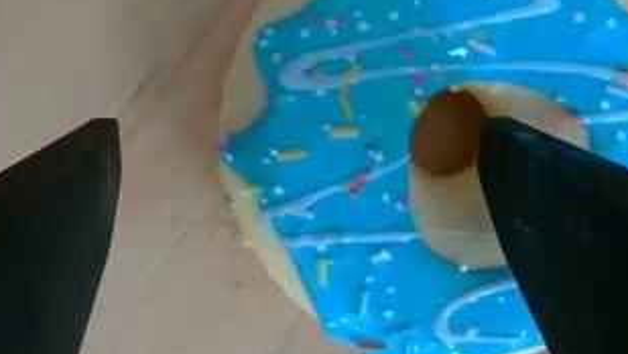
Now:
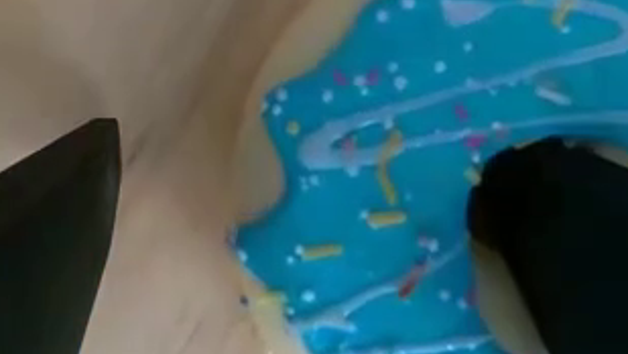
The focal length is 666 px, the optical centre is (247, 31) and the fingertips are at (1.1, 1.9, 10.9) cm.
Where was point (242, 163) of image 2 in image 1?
[234, 85]
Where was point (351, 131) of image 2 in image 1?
[321, 62]
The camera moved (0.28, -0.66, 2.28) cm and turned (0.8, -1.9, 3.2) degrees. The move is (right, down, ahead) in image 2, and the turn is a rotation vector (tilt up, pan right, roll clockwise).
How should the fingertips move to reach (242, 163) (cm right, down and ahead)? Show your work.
Same point in image 1: (234, 85)
Lens distortion: small
Corrected for the turn = (234, 85) rotated by (-0.8, 1.9, -3.2) degrees = (259, 94)
Shift in y = 94 - 163 = -69 px
Pixels from centre = 94 - 31 = 63 px
Depth = (focal length * move down - pixels from centre * move ahead) / shift = (666 * (-0.66) - 63 * 2.28) / (-69) = (-439.56 - 143.64) / (-69) = -583.2 / (-69) = 8.5 cm
Right of the camera = (x - centre x) * depth / focal length = (242 - 247) * 8.5 / 666 = -0.1 cm
Down from the camera = (y - centre y) * depth / focal length = (163 - 31) * 8.5 / 666 = 1.7 cm
From the fingertips = (right, down, depth) - fingertips = (-0.1, 1.7, 8.5) - (1.1, 1.9, 10.9) = (-1.2, -0.2, -2.4) cm
Would the fingertips close on that exact spot? maybe
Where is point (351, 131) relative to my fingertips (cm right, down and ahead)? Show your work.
Same point in image 1: (321, 62)
Lens distortion: small
Corrected for the turn = (321, 62) rotated by (-0.8, 1.9, -3.2) degrees = (345, 67)
Shift in y = 67 - 131 = -64 px
Pixels from centre = 67 - 31 = 36 px
Depth = (focal length * move down - pixels from centre * move ahead) / shift = (666 * (-0.66) - 36 * 2.28) / (-64) = (-439.56 - 82.08) / (-64) = -521.64 / (-64) = 8.2 cm
Right of the camera = (x - centre x) * depth / focal length = (351 - 247) * 8.2 / 666 = 1.3 cm
Down from the camera = (y - centre y) * depth / focal length = (131 - 31) * 8.2 / 666 = 1.2 cm
From the fingertips = (right, down, depth) - fingertips = (1.3, 1.2, 8.2) - (1.1, 1.9, 10.9) = (0.2, -0.7, -2.7) cm
Would the fingertips close on that exact spot? maybe
